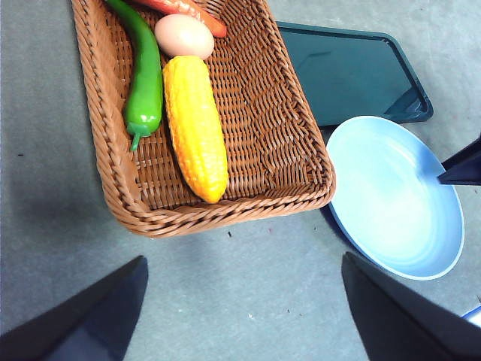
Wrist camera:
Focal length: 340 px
Question: Could you say whether the carrot located at (x=189, y=11) or the corn located at (x=196, y=128) is closer to the end effector tips?
Answer: corn

Question: Which way should you move, and how far in each direction, so you point directly at the black tray located at (x=346, y=71)? (Unit: cm)
Answer: right: 14.3, up: 4.6

Question: How far are the fingers' ends from the green pepper located at (x=144, y=82)? (Unit: cm) Digits only.
Answer: 22.5

Question: Along the approach axis only, how far from the fingertips to the basket located at (x=301, y=150)? (Unit: cm) Digits only.
Answer: 21.3

